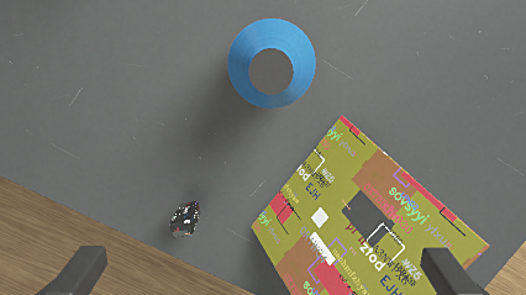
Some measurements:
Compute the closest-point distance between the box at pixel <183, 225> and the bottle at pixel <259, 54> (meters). 0.158 meters
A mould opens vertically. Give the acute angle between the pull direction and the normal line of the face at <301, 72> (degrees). 56 degrees
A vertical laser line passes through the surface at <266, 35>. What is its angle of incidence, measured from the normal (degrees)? 56 degrees
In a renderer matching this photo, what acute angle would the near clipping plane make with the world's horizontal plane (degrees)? 17 degrees
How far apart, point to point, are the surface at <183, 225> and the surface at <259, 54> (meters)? 0.235 meters
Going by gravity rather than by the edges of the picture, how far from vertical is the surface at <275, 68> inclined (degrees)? 90 degrees
